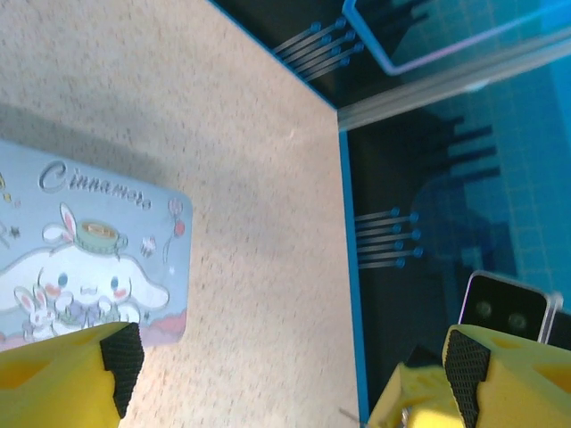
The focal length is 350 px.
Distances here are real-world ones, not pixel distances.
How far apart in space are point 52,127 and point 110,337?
0.30m

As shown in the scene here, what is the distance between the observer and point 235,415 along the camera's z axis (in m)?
0.41

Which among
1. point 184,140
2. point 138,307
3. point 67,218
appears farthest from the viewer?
point 184,140

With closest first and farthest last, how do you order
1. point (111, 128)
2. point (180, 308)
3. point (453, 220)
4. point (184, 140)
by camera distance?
point (180, 308) < point (111, 128) < point (184, 140) < point (453, 220)

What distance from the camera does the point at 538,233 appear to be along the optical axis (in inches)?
23.80

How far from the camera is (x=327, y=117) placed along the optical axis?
2.576 feet

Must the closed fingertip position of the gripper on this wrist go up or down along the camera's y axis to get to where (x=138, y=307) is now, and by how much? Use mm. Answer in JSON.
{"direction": "down", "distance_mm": 37}

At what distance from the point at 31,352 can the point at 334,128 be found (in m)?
0.78

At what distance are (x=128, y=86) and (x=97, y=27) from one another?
63 millimetres

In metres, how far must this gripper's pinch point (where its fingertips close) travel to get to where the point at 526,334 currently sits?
0.16

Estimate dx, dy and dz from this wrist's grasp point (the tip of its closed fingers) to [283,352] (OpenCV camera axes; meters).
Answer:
(-0.004, 0.170, 0.415)

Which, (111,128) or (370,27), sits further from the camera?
(370,27)

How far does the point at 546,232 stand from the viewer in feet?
1.96

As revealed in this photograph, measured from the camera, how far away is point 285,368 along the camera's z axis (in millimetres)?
505

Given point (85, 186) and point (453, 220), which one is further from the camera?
point (453, 220)

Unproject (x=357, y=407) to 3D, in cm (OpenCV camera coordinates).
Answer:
(13.8, 37.1, 66.0)

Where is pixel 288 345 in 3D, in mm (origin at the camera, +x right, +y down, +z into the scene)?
(5, 199, 523)

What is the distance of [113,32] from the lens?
1.221 ft

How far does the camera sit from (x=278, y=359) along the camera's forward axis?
0.50m

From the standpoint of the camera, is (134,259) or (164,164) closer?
(134,259)

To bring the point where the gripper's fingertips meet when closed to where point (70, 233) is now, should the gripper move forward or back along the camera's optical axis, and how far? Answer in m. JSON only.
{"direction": "forward", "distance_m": 0.138}

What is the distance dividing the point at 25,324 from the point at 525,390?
0.802ft

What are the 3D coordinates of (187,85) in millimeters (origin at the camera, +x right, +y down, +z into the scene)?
(-126, -166, 448)

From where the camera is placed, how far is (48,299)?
0.21 metres

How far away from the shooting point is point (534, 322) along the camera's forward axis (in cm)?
18.5

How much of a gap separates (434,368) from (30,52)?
1.293ft

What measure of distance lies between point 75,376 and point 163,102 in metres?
0.39
